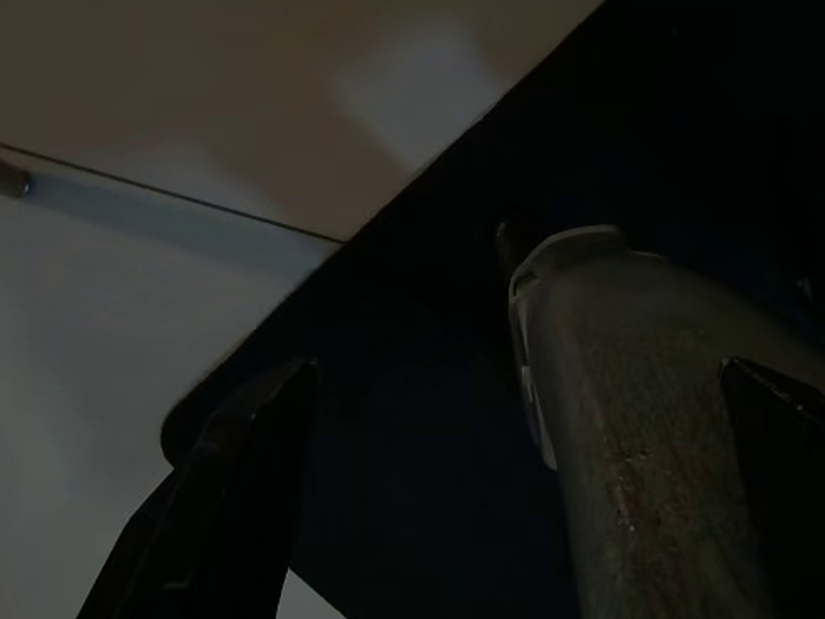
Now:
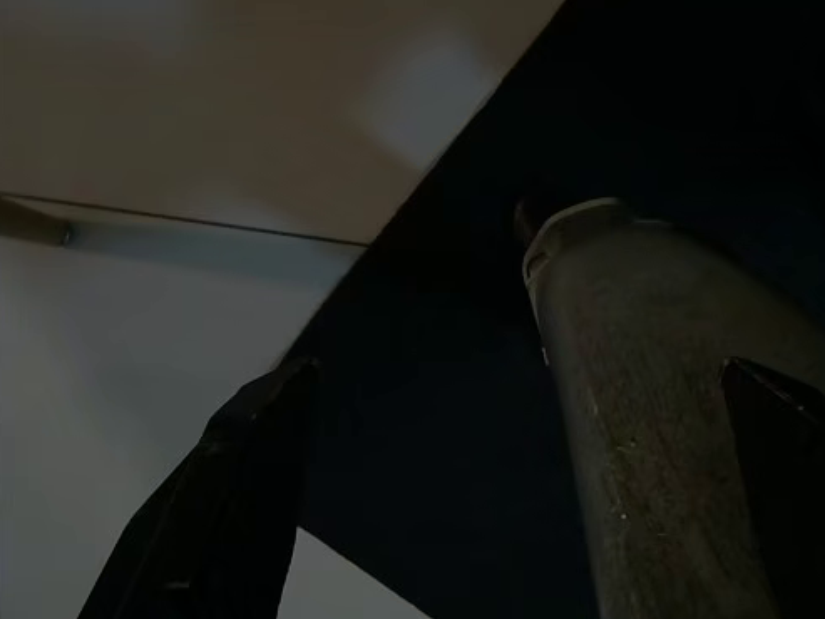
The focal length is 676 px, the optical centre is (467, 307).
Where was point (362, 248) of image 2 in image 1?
[337, 244]
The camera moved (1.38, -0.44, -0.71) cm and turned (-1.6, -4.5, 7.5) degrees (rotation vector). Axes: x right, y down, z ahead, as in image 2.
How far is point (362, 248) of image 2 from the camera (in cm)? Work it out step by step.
In image 1: (337, 244)
Lens distortion: small
Corrected for the turn = (337, 244) rotated by (1.6, 4.5, -7.5) degrees = (383, 240)
Shift in x = 383 - 362 = 21 px
Pixels from centre = 383 - 467 = -84 px
Depth = (focal length * move right - pixels from centre * move ahead) / shift = (676 * 1.38 - (-84) * (-0.71)) / 21 = (932.88 - 59.64) / 21 = 873.24 / 21 = 41.6 cm
